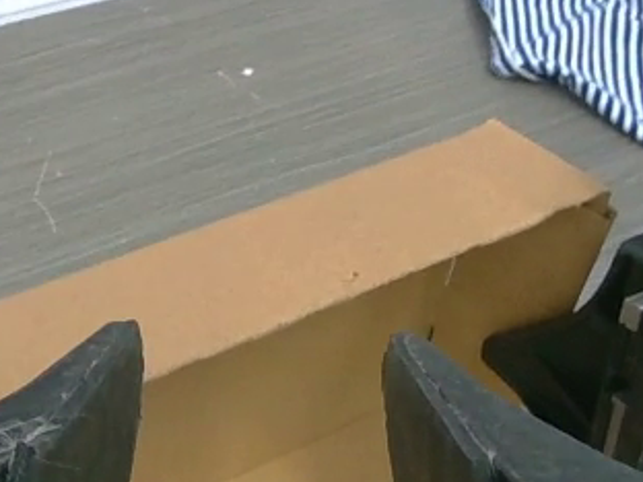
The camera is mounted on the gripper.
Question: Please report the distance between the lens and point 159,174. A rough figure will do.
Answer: approx. 51 cm

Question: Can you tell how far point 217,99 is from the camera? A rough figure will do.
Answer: approx. 55 cm

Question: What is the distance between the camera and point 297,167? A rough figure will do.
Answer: approx. 53 cm

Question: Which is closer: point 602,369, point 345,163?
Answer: point 602,369

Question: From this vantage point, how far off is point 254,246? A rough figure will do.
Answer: approx. 25 cm

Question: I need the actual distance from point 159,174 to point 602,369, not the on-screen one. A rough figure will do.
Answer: approx. 30 cm

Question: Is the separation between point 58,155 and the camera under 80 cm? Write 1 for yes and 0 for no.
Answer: 1

